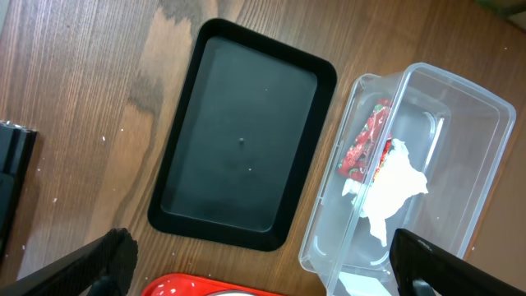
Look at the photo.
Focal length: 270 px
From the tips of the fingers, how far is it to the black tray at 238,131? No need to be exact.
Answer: About 284 millimeters.
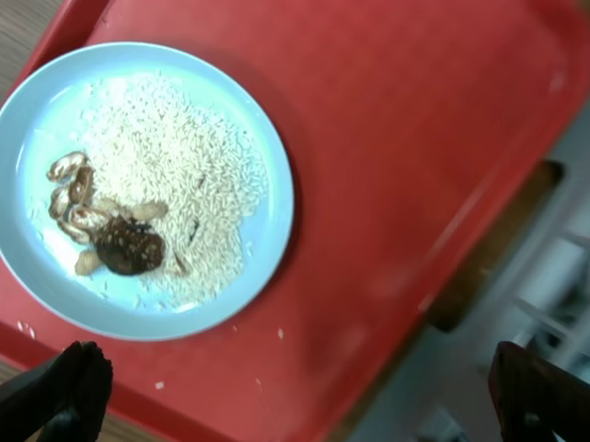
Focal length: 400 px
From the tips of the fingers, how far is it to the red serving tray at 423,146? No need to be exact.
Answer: About 225 millimeters.
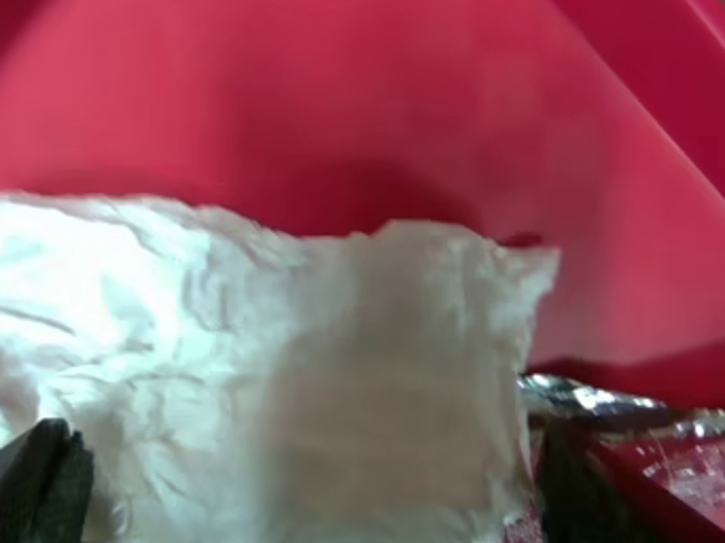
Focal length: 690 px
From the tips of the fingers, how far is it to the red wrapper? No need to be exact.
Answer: About 104 millimeters.
